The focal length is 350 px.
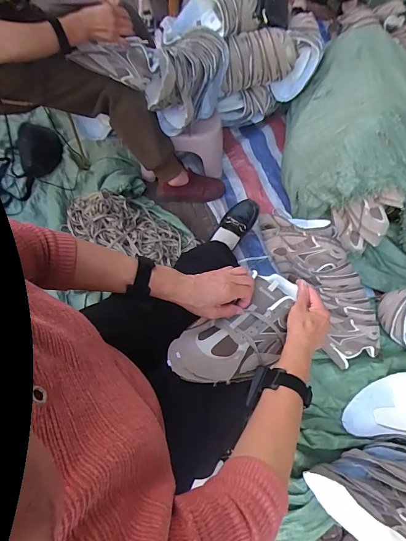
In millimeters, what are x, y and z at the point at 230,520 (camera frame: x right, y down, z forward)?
(24, 223, 307)

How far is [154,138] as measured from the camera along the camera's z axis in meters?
0.985

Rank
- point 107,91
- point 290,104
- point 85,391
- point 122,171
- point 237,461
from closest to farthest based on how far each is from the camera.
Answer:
point 85,391 → point 237,461 → point 107,91 → point 122,171 → point 290,104

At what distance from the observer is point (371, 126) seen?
94.5 cm

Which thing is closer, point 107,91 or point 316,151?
point 107,91

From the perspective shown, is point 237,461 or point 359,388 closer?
point 237,461

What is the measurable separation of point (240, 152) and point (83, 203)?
0.608 metres

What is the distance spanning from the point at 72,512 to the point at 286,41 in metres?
1.375

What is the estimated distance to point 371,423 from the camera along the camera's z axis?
34.12 inches

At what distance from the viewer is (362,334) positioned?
88.0cm

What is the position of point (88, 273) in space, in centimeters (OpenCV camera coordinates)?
(-15.6, 0.5, 47.1)

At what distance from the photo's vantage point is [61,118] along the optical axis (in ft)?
3.928

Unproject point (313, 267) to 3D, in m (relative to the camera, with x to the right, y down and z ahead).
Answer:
(0.307, -0.009, 0.959)

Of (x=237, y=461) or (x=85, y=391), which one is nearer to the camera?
(x=85, y=391)

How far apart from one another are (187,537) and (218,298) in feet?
1.025

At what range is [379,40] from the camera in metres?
1.117

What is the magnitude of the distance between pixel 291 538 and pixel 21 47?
117.1 centimetres

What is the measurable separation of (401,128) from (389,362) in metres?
0.656

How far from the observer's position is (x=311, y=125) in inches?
44.76

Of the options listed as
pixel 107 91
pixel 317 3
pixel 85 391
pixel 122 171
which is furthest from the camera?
pixel 317 3

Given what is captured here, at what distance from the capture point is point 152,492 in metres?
0.276

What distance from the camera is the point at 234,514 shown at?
0.315 metres

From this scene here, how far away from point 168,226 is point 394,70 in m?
0.833
